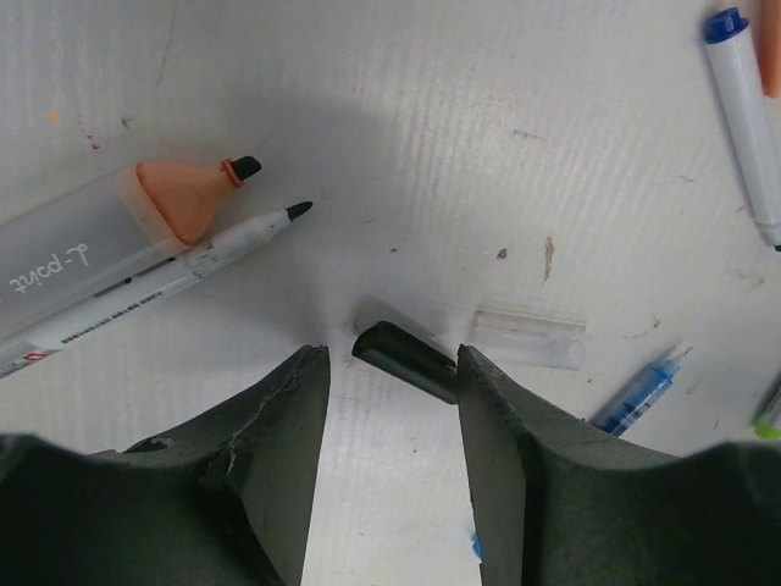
how far left or right do the fingers have to go to be in line with the fat grey marker at 73,263
Use centimeters. Roughly is fine.
Answer:
Left 8 centimeters
To grab the thin white pen at 159,281, do I steer left or right?
Answer:
Left
the black cap at 409,360 less than 2 centimeters from the end effector fingertips
(Y/N)
Answer:
Y
